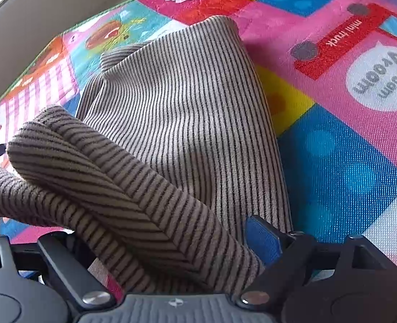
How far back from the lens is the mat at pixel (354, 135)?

17.5 cm

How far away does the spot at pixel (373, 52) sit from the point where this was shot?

20.1 cm

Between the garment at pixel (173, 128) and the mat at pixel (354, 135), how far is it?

13.2 cm

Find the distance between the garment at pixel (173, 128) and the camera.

17.9 cm

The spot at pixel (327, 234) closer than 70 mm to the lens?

no

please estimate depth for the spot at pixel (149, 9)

45.5 cm

